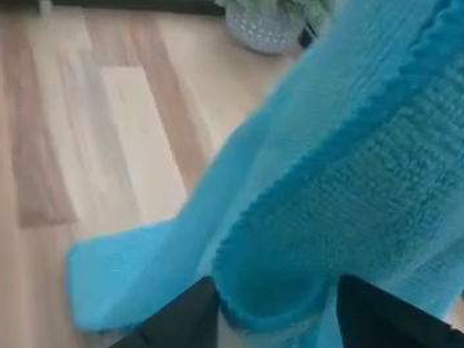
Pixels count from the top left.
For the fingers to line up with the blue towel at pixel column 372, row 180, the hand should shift 1.9 centimeters to the right.
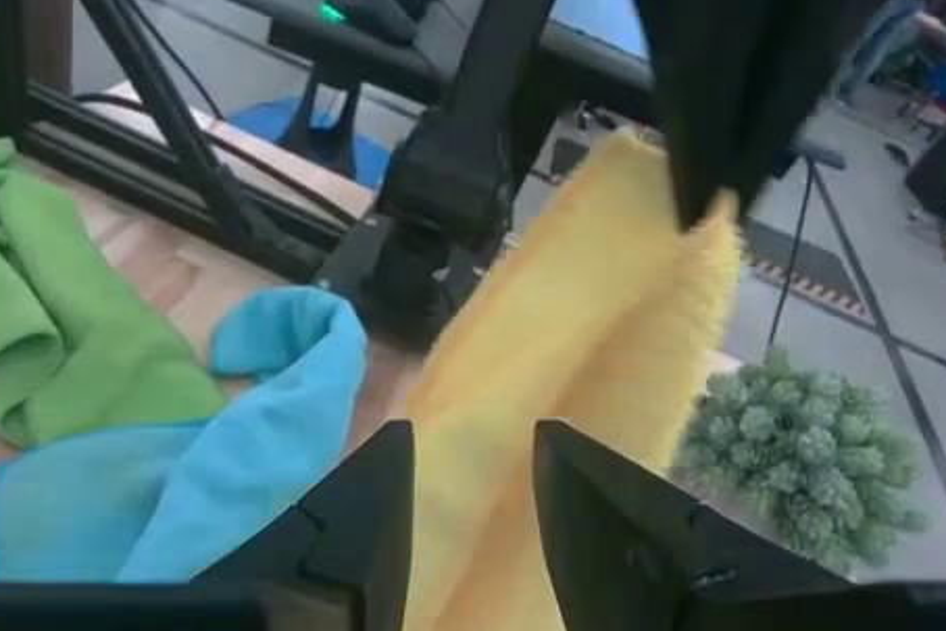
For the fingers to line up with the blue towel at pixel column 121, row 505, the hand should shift 16.3 centimeters to the left.
